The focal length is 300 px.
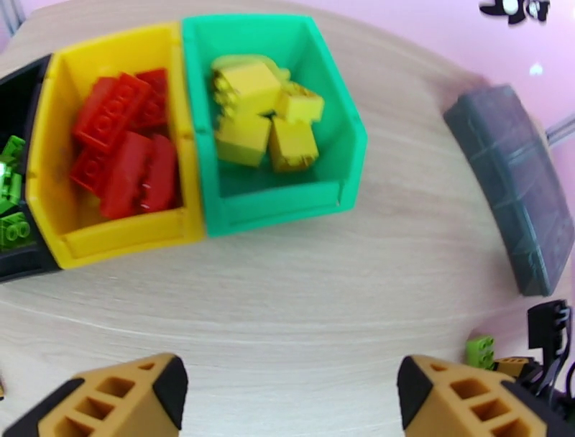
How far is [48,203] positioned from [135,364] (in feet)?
0.494

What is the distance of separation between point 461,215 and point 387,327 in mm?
167

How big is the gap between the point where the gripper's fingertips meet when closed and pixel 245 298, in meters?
0.150

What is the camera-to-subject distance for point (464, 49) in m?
0.377

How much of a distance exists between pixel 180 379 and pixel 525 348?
47.4 cm

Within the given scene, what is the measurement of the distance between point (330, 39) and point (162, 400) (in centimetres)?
40.3

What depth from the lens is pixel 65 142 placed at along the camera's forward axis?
0.606ft

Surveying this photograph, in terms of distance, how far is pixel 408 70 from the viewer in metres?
0.361

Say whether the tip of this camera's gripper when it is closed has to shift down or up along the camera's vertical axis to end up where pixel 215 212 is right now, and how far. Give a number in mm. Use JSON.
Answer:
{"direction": "up", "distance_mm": 56}

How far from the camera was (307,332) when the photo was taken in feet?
0.792

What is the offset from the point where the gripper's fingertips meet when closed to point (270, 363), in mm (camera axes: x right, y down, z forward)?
(-19, 65, 137)

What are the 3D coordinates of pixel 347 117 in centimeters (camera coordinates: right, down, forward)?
(4.2, -7.9, 21.2)

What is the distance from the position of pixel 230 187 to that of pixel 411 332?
0.717 feet

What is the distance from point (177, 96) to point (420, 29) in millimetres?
399

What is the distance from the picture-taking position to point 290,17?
22.4 cm

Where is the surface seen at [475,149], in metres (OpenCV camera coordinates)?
(0.239, -0.097, 0.326)

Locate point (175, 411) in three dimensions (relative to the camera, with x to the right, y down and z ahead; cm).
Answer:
(-3.6, 5.9, 7.6)

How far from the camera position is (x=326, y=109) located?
23.5 centimetres

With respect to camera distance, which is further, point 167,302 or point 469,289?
point 469,289

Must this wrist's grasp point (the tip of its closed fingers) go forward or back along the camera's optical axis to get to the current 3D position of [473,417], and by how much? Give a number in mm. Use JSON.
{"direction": "back", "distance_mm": 40}

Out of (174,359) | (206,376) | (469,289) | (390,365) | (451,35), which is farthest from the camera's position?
(451,35)

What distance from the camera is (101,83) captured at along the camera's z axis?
0.679 feet

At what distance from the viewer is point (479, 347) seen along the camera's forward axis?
26.4cm

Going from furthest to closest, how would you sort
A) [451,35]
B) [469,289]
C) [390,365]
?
[451,35] → [469,289] → [390,365]

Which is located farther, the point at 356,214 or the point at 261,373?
the point at 356,214

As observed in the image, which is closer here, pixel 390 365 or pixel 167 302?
pixel 167 302

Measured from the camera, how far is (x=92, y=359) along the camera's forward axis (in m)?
0.186
